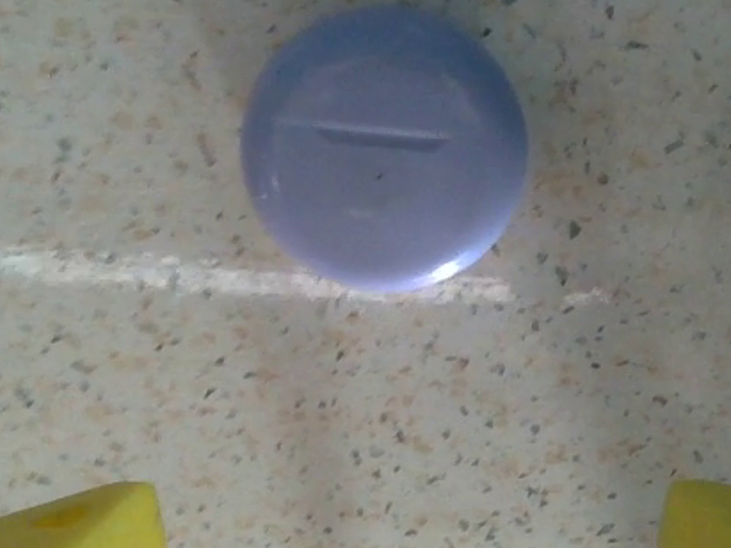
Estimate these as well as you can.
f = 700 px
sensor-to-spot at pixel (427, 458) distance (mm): 162
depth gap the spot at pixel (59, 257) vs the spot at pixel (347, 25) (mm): 37
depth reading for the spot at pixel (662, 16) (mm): 118
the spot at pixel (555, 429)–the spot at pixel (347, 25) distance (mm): 99
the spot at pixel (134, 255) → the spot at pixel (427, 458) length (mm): 79
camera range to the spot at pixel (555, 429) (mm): 156
